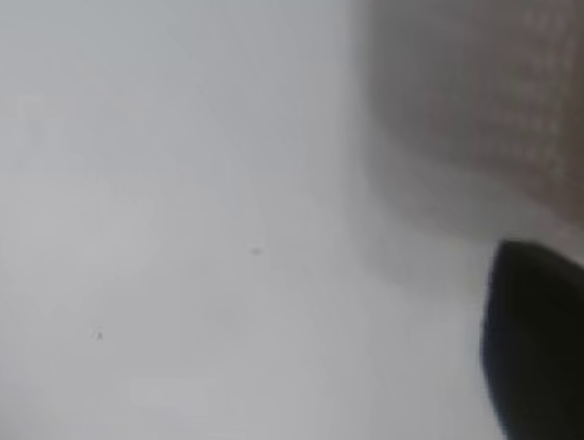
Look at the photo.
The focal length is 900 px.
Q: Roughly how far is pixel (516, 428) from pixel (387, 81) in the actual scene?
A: The distance from pixel (516, 428) to pixel (387, 81) is 19.7cm.
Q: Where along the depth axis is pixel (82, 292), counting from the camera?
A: In camera coordinates, pixel (82, 292) has a depth of 32.3cm.
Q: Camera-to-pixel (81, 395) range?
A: The z-distance from the camera to pixel (81, 395) is 33.8cm.
